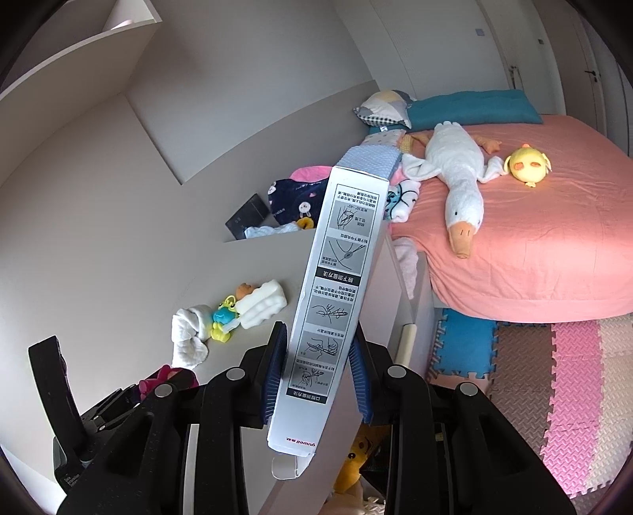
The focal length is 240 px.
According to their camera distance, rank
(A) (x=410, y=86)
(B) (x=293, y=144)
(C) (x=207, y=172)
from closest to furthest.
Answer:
(C) (x=207, y=172), (B) (x=293, y=144), (A) (x=410, y=86)

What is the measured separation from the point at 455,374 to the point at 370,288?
753 millimetres

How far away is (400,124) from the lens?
1.476 metres

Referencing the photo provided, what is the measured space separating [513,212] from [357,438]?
37.10 inches

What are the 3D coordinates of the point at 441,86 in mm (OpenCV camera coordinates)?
(1367, -1962, 1851)

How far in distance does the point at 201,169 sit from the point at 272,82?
601 millimetres

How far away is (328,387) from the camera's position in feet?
0.333

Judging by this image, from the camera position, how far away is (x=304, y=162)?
3.362 ft

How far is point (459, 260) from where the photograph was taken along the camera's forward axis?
0.688 m

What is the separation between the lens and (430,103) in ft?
4.514

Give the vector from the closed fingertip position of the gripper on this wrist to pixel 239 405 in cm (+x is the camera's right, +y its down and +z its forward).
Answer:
(-2.5, 0.7, -6.4)

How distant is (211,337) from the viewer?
390 mm

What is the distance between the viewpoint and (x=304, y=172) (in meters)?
0.762

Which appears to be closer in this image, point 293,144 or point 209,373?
point 209,373

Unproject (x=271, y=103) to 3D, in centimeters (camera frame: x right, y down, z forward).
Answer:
(-19.0, -69.0, 85.8)

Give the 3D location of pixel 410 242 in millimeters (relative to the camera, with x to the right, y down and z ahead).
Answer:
(303, -78, 744)

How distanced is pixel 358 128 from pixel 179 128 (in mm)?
1356

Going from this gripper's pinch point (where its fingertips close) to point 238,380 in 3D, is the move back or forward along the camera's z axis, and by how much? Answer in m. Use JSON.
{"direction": "back", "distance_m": 0.058}

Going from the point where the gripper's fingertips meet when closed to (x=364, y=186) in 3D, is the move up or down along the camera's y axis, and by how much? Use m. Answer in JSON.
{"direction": "up", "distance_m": 0.070}

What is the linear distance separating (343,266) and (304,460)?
12.4 centimetres

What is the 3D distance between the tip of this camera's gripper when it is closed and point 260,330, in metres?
0.244

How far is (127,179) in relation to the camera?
0.438 meters

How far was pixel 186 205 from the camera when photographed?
0.591 m

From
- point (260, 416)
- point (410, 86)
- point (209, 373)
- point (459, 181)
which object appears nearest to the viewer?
point (260, 416)

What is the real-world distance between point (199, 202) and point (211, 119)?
0.293 m

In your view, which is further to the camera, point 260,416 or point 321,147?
point 321,147

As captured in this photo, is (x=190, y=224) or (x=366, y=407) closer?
(x=366, y=407)
